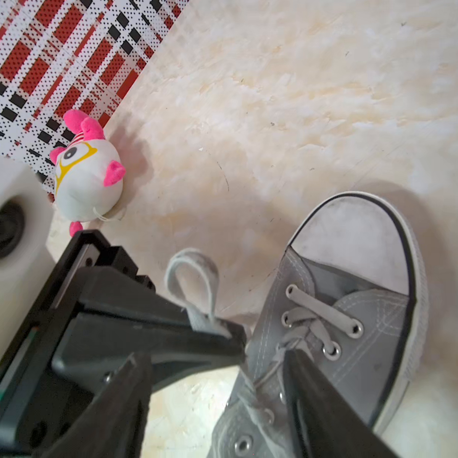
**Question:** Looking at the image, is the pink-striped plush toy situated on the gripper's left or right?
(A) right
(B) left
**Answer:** B

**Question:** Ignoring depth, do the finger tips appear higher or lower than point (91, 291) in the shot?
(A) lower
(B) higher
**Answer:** A

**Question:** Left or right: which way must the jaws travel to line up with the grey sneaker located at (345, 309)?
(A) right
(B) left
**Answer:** A

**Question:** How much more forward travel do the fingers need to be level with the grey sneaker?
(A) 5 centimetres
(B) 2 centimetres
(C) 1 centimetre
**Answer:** A

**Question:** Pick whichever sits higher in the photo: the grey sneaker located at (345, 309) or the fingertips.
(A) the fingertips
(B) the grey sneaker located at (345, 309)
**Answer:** B

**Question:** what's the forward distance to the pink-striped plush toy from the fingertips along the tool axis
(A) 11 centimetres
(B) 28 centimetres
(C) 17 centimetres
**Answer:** B

